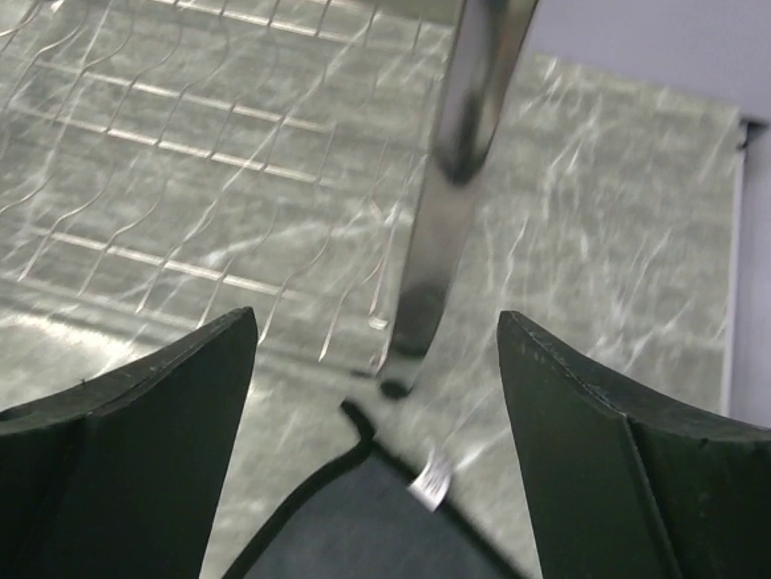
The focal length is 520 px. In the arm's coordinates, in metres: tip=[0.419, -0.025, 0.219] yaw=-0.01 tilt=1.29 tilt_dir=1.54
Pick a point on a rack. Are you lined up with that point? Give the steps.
Rack: pixel (486, 61)
Where the gripper would land, going straight down: (374, 414)
Offset right in the image ~ 0.029 m
Offset up in the image ~ 0.063 m
Image right, in the arm's axes = (cos(yaw), sin(yaw)) = (cos(-0.01), sin(-0.01)) = (1.000, -0.010)
Image up, in the arm's axes = (-sin(yaw), cos(yaw)) = (0.010, 1.000)
Move = offset right * image right + offset up * image up = 0.029 * (1.000, -0.010) + 0.063 * (0.010, 1.000) = (0.030, 0.063) m
Target = tip + move = (0.419, -0.025) + (0.030, 0.063) = (0.449, 0.038) m
Distance to move = sqrt(0.030**2 + 0.063**2) = 0.070 m
Lined up (within 0.02 m)? 0.070 >= 0.02, so no
